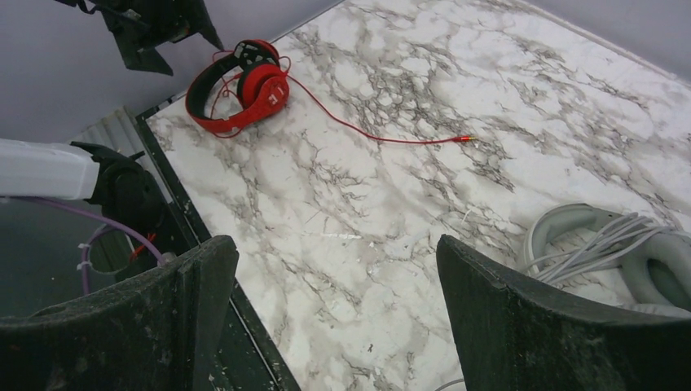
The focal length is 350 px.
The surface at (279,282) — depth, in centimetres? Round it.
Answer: 48 cm
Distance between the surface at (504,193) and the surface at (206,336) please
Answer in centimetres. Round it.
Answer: 46 cm
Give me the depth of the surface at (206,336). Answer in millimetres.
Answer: 118 mm
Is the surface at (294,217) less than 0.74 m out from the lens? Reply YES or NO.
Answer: YES
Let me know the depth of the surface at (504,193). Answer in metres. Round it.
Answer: 0.49 m
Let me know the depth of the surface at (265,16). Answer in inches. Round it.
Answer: 29 in
